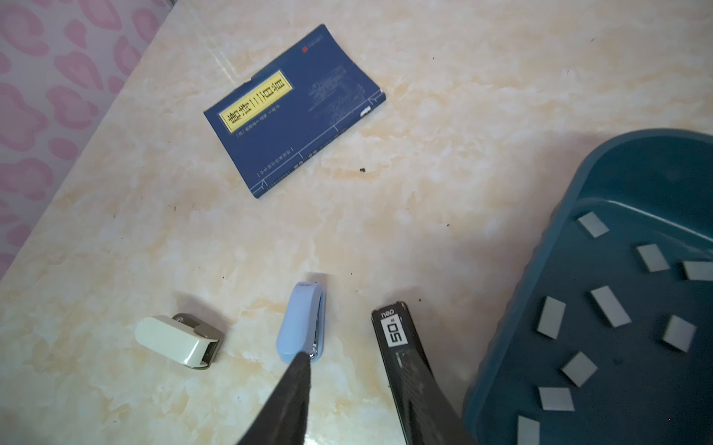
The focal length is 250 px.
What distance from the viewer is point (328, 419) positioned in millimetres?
199

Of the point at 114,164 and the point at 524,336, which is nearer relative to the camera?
the point at 524,336

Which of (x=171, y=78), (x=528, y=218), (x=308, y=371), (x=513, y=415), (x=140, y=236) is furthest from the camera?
(x=171, y=78)

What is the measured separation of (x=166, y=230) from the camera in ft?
0.98

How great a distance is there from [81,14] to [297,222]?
21.89 inches

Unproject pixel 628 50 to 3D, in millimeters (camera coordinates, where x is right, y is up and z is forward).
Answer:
(273, 161, 248)

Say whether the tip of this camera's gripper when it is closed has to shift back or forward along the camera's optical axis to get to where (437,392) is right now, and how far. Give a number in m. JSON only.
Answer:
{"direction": "back", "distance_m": 0.023}

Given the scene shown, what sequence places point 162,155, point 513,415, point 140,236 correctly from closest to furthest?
point 513,415 < point 140,236 < point 162,155

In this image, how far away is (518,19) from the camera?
0.954 feet

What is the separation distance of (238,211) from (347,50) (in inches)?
9.64

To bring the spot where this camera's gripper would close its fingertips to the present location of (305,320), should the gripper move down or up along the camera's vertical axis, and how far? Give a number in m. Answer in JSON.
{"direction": "down", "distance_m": 0.021}

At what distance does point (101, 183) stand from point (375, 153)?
1.284ft

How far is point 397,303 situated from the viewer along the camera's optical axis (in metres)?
0.19

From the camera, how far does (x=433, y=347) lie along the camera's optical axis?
7.83 inches

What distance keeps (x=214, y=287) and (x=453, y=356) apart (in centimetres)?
23.5

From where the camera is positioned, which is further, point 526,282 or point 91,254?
point 91,254

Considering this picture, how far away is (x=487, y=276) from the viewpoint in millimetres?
208

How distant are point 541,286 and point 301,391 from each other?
20.0 centimetres

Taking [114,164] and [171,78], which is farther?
[171,78]

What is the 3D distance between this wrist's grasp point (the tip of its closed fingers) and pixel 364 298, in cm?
13.1

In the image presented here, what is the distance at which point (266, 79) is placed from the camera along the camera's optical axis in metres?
0.31

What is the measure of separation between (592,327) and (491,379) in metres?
0.11

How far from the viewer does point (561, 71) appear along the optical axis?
10.10 inches

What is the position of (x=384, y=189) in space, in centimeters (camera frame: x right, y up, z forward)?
(3.1, 3.2, 25.5)

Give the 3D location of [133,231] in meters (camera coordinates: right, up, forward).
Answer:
(-0.275, -0.010, 0.311)

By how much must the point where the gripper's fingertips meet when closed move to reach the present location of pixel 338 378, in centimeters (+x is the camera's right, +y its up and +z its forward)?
(-1.2, -7.0, 11.3)

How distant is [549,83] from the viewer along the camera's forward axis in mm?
254
